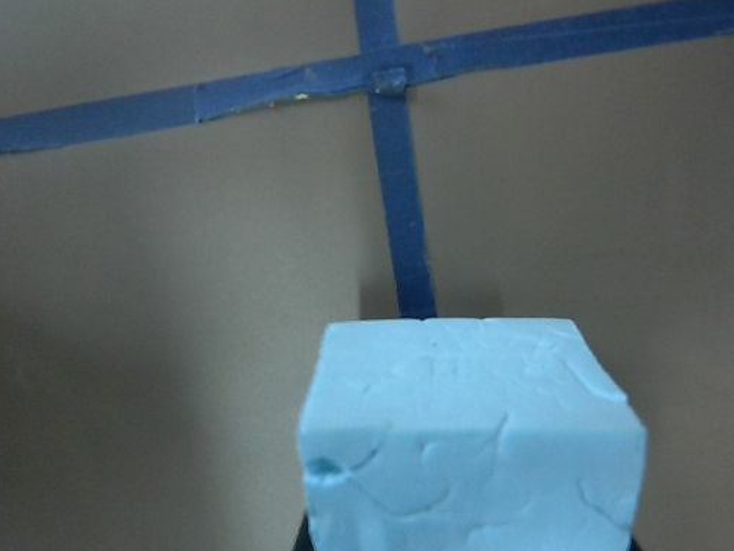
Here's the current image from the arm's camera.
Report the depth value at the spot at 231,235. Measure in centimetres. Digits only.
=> 18.6
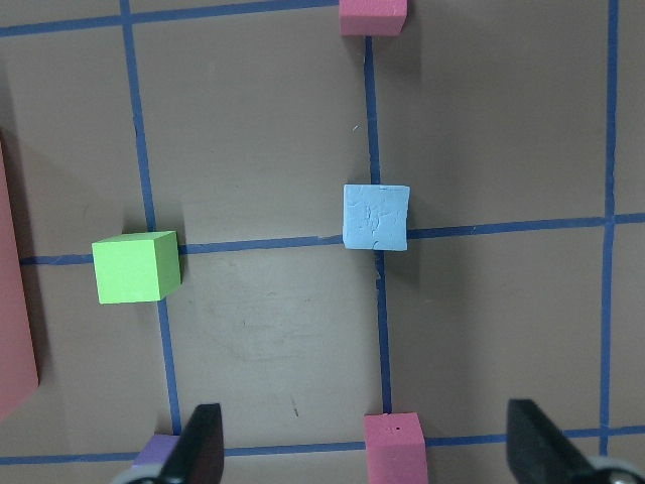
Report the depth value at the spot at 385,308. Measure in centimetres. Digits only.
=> 50.1
